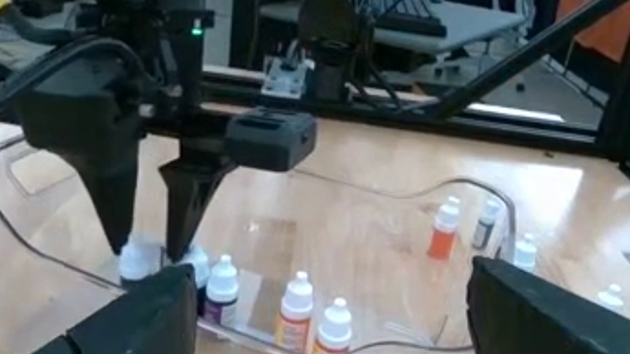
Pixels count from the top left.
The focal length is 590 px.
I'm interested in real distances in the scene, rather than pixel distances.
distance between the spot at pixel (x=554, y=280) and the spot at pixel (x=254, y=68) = 77.5 centimetres
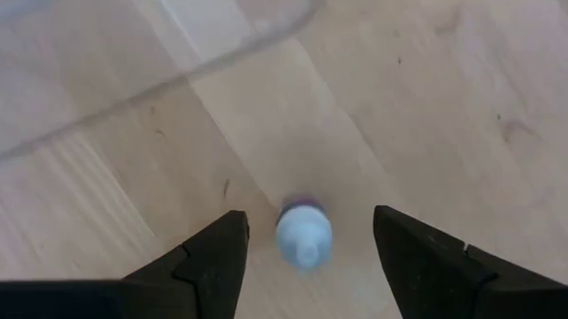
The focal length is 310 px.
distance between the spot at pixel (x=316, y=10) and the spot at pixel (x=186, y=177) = 9.2 centimetres
